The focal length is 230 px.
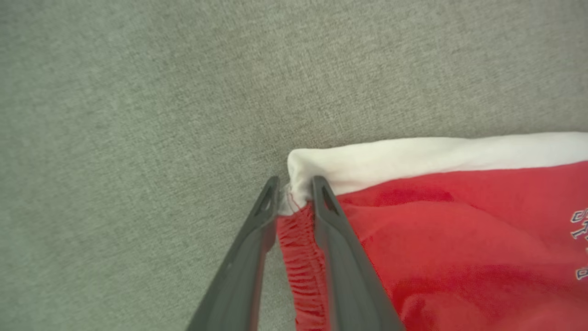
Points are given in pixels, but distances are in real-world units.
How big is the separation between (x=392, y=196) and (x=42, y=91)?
0.154 metres

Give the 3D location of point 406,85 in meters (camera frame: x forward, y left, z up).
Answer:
(0.104, -0.053, 0.034)

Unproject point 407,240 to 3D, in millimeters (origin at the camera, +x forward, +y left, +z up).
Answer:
(99, -52, -37)

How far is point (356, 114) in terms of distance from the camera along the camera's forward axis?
0.103m

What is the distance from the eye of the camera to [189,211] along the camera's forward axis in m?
0.099

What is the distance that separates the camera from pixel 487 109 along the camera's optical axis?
0.112 m

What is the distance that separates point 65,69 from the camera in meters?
0.087

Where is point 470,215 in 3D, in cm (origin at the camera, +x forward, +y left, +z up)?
(10.1, -8.2, -2.7)

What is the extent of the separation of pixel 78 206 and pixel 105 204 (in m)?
0.012

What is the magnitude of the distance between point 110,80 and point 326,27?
92 mm

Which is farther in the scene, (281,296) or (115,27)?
(281,296)

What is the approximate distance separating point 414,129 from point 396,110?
0.014m

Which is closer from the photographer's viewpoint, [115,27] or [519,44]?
[115,27]

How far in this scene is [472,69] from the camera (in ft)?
0.353

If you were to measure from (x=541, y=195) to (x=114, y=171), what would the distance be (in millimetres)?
204

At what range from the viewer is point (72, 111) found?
8.9cm

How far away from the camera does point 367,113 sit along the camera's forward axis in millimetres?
103

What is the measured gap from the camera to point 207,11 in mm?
90

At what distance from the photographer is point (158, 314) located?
10.5 cm

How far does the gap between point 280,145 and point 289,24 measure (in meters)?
0.051
